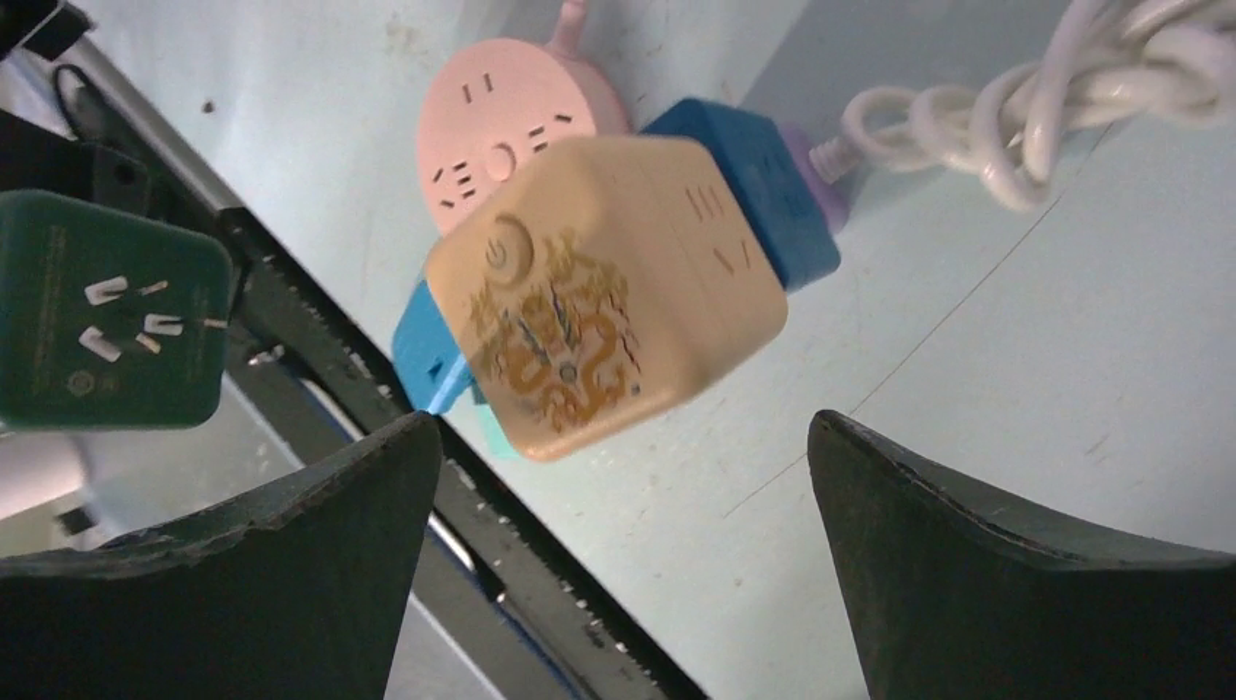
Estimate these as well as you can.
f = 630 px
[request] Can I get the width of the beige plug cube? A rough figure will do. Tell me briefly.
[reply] To grasp the beige plug cube, the gripper must open about 0.07 meters.
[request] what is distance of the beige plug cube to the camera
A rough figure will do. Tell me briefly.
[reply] From the viewpoint of this photo, the beige plug cube is 0.12 meters away.
